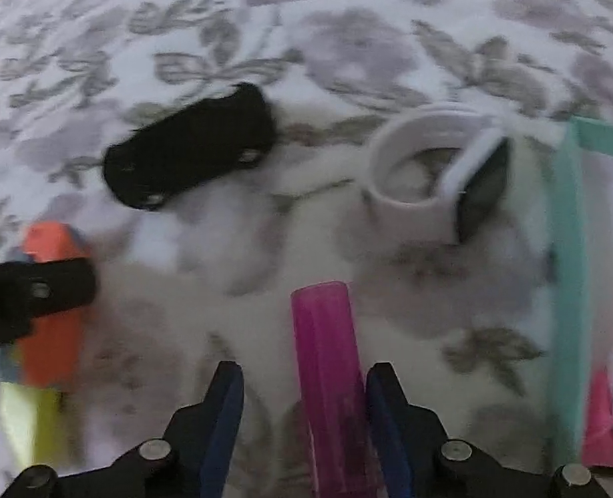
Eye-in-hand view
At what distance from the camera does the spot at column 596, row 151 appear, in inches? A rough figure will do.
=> 5 in.
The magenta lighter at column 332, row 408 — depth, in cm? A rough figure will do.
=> 11 cm.
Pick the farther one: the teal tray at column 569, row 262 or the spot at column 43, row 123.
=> The spot at column 43, row 123.
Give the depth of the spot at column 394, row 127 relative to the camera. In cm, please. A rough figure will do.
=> 15 cm.
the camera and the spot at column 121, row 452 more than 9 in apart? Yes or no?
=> No.
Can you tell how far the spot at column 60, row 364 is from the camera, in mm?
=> 132 mm.
